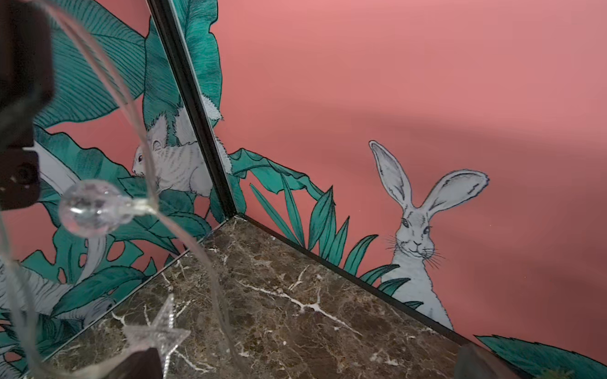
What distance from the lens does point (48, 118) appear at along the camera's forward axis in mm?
539

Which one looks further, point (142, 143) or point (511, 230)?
point (142, 143)

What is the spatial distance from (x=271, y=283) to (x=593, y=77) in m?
0.57

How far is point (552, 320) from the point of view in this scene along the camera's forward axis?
16.31 inches

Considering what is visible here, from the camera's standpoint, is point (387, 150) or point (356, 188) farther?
point (356, 188)

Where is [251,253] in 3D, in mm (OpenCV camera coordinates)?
(-123, 141, 725)

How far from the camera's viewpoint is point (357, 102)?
17.88 inches

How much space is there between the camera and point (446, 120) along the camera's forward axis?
15.10 inches

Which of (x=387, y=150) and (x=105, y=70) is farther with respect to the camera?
(x=105, y=70)

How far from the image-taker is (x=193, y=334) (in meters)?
0.58

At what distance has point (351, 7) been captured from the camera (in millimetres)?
391

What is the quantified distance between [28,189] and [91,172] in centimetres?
59.3

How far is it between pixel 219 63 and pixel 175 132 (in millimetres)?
202

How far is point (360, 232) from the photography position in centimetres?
58.4

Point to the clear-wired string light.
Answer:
(91, 207)

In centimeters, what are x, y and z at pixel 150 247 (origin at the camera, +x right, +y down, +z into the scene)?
(-37.5, 13.2, 75.1)

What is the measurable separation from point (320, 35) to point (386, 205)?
26.5cm

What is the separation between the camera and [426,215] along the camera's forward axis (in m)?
0.47
